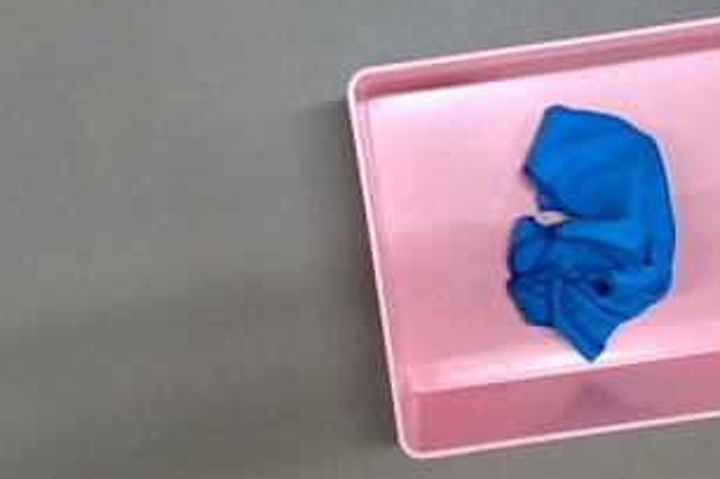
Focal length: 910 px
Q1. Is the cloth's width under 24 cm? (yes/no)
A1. Yes

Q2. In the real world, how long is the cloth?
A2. 16.0 cm

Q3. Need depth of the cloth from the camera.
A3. 61.0 cm

